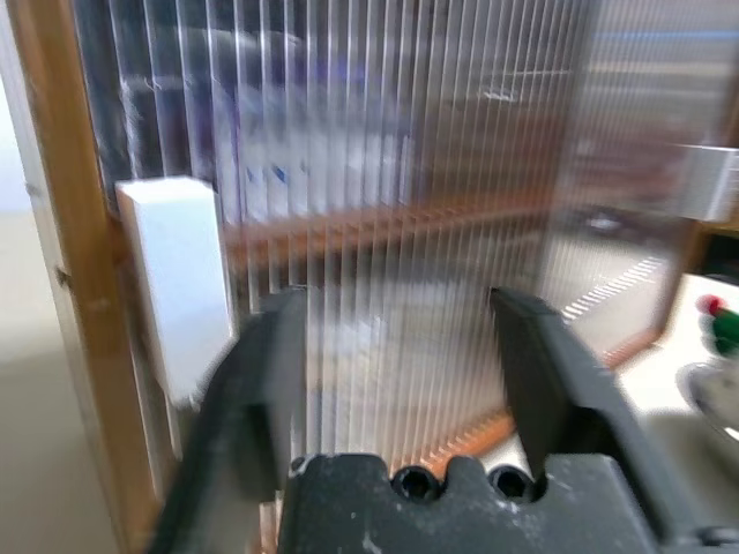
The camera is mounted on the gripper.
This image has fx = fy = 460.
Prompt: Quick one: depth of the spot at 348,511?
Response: It's about 57 millimeters away.

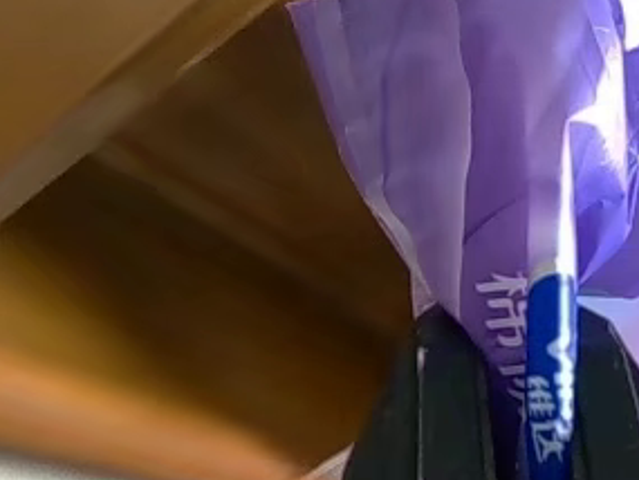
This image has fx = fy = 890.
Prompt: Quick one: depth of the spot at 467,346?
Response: It's about 89 millimeters away.

